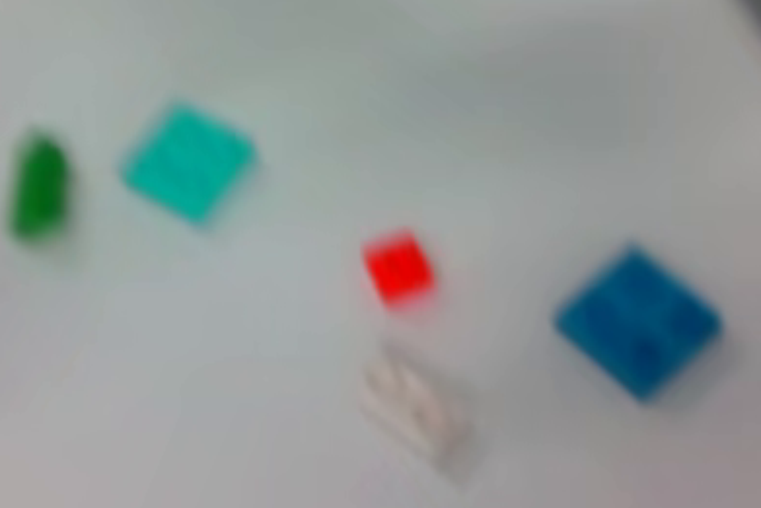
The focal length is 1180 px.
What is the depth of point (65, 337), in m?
0.34
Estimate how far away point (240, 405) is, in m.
0.32
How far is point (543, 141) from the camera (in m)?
0.35
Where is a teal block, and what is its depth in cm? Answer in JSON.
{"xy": [191, 164], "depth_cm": 35.9}
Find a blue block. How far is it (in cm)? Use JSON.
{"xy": [639, 322], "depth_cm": 31.2}
